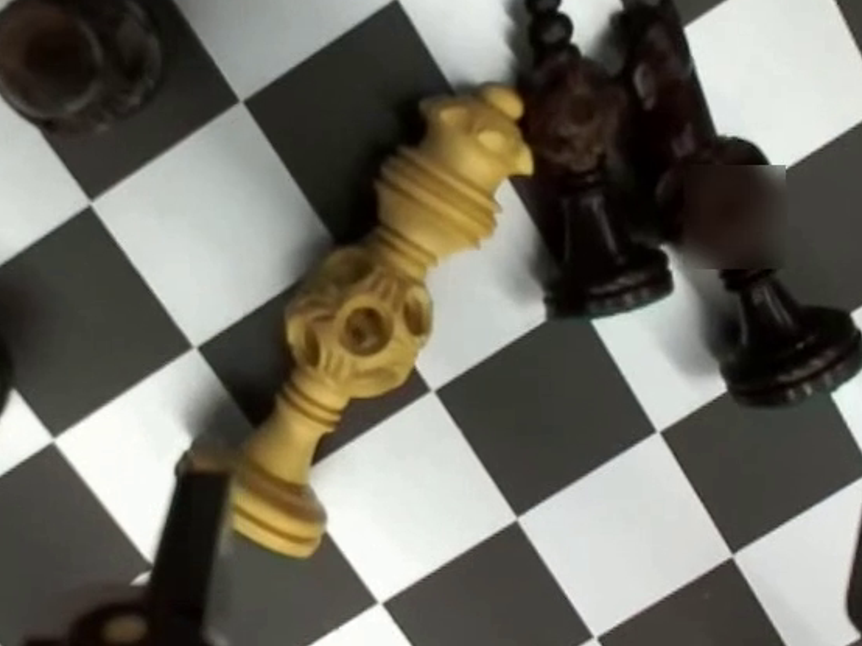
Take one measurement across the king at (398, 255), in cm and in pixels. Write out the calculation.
Physical size: about 10.4 cm
Edge pixels: (241, 532), (496, 86)
Apparent size = sqrt((496 - 241)^2 + (532 - 86)^2) = 514 px
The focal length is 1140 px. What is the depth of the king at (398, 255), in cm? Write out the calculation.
Depth = focal length * physical size / apparent size = 1140 * 10.4 / 514 = 23.1 cm
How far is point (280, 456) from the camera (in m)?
0.242
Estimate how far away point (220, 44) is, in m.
0.236
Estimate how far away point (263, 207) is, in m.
0.247
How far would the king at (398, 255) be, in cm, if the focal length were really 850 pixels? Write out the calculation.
Depth = focal length * physical size / apparent size = 850 * 10.4 / 514 = 17.2 cm
